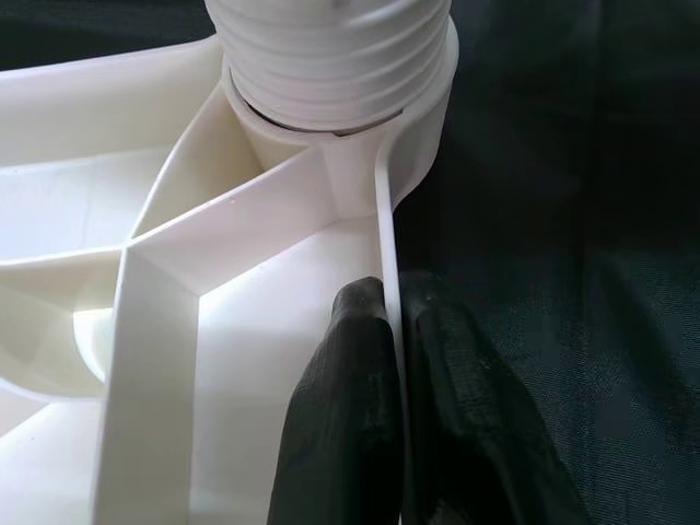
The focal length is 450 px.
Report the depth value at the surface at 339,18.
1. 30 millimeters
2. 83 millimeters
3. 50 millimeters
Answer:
2
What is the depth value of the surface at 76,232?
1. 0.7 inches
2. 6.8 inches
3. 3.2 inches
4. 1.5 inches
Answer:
2
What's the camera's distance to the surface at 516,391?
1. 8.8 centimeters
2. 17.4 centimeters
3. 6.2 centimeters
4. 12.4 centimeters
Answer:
3
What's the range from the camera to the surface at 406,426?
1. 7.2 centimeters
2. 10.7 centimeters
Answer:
1
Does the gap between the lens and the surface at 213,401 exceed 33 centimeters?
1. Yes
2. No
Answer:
2
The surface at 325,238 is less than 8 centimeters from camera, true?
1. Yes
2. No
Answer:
2
